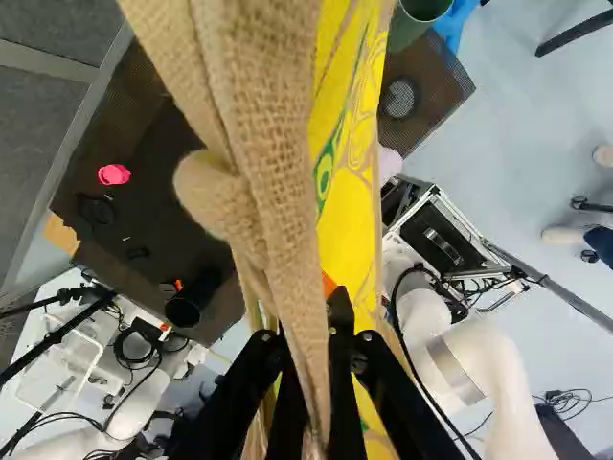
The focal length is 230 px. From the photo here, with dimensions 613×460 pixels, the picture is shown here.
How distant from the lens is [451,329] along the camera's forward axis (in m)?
0.448

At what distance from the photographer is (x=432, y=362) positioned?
42.1 cm

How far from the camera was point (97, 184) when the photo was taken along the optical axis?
1.954ft

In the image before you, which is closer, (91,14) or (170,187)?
(91,14)

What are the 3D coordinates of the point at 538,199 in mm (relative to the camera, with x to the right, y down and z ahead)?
(1221, -217, 1212)

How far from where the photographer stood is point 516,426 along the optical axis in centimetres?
30.0

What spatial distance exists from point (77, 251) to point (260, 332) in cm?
86.8

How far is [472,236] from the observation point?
2.399 ft

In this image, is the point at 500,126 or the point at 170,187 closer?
the point at 170,187

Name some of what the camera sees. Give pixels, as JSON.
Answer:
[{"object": "bag", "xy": [254, 106]}]

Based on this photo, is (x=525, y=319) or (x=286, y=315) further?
(x=525, y=319)

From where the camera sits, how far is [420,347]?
0.469 metres

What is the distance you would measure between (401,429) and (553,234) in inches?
67.77

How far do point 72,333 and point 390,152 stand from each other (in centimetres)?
110.0

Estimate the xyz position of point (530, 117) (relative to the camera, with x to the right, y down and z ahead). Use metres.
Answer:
(1.048, -0.594, 1.073)

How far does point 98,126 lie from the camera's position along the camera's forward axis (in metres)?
0.540

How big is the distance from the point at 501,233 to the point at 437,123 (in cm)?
111.1

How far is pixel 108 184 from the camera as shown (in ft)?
1.948
